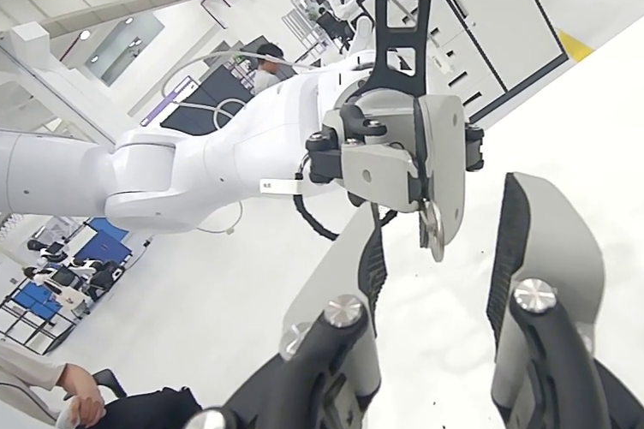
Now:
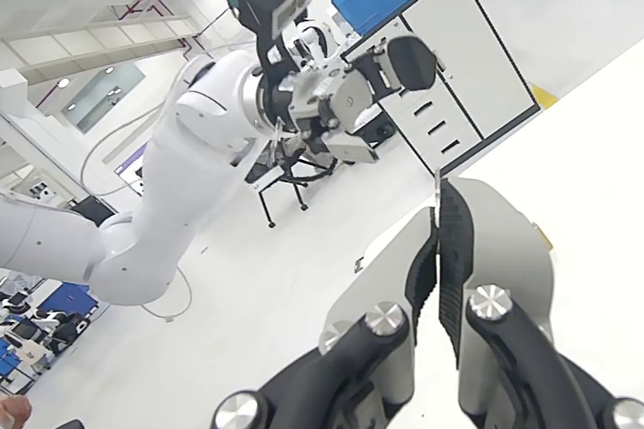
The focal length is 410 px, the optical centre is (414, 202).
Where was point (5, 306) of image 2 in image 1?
[43, 255]
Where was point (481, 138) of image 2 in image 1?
[505, 90]
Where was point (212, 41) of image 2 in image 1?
out of view
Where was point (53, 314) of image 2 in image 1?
[89, 262]
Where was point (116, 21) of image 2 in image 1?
out of view
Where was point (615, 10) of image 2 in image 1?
out of view
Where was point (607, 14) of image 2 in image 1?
out of view
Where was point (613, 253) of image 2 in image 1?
out of view
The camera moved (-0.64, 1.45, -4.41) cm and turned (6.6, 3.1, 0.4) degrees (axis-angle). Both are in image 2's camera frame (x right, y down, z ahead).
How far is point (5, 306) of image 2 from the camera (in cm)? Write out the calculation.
Same point in image 1: (43, 255)
Lens distortion: too large to triangulate
Estimated depth: about 444.6 cm
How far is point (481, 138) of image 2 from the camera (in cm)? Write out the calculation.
Same point in image 1: (505, 90)
Lens distortion: small
Without the rotation = (505, 90) rotated by (-6.6, -3.1, -0.4) degrees = (479, 140)
Disparity in x = 479 - 481 = -2 px, too small to triangulate
Estimated depth: about 244.8 cm
